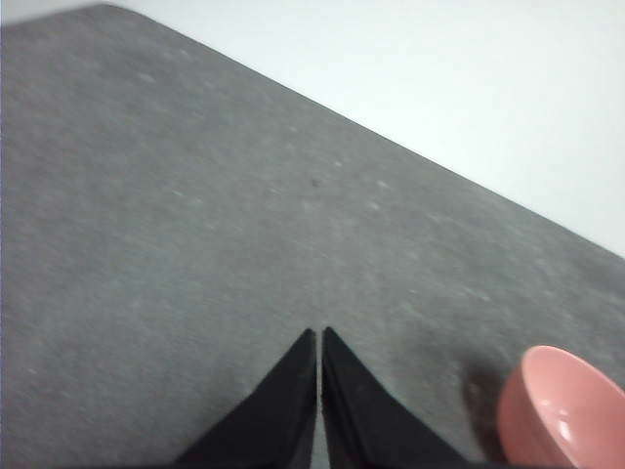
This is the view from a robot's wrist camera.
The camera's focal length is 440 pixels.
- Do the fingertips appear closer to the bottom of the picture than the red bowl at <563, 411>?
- No
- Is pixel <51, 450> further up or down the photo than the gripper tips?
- Down
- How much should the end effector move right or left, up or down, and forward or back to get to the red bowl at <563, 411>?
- Right: 17.9 centimeters, down: 16.6 centimeters and forward: 15.7 centimeters
